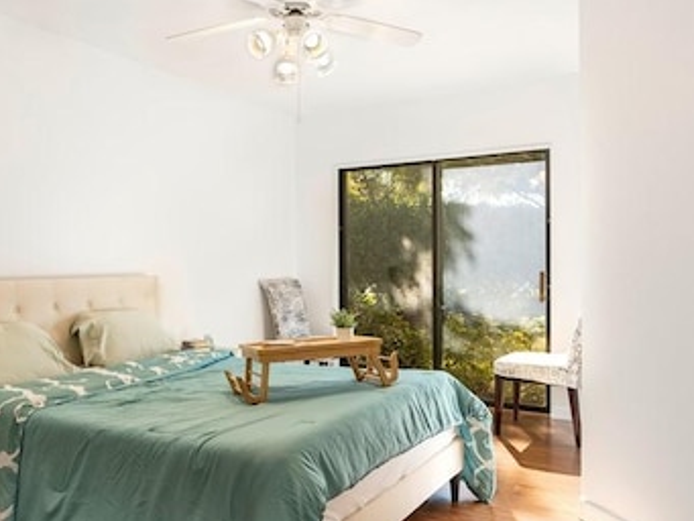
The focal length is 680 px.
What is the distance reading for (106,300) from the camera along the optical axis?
13.3 feet

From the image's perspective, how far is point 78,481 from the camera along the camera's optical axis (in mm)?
2301

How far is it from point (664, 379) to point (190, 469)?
1.91 metres

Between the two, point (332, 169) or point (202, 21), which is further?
point (332, 169)

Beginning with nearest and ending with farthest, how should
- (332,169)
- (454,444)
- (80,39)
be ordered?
(454,444) < (80,39) < (332,169)

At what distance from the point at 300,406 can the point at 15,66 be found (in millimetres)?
2561

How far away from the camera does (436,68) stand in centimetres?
486

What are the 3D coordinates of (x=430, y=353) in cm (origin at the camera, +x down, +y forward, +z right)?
(79, 582, 69)

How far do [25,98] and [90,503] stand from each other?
248 cm

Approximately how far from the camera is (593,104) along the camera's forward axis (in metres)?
3.25

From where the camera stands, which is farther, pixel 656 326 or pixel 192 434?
pixel 656 326

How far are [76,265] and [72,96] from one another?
3.35 feet

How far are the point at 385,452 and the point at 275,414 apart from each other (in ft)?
1.47

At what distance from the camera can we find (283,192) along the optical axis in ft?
20.3

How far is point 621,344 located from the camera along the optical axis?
3060 mm

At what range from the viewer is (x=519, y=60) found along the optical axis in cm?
475

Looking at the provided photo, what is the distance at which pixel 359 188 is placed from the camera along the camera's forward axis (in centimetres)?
619

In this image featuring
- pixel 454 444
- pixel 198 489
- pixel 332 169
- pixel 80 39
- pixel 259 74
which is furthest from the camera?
pixel 332 169

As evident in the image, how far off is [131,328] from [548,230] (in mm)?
3200

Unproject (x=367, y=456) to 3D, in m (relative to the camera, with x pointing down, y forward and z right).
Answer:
(0.71, 2.43, 0.07)

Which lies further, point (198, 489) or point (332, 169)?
point (332, 169)

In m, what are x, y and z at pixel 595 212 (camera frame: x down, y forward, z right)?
(-0.21, 3.24, 1.12)

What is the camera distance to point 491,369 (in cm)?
557
